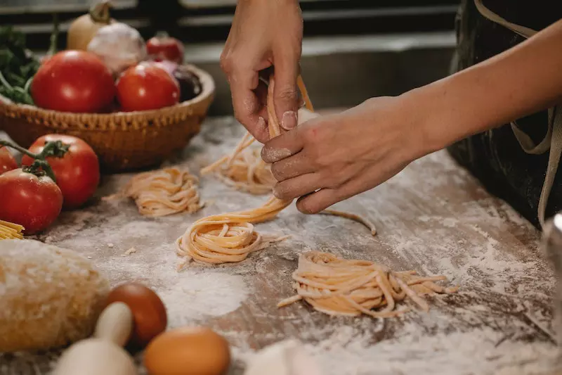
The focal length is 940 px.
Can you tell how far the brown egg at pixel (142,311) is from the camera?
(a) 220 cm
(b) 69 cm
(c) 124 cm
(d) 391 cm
(b) 69 cm

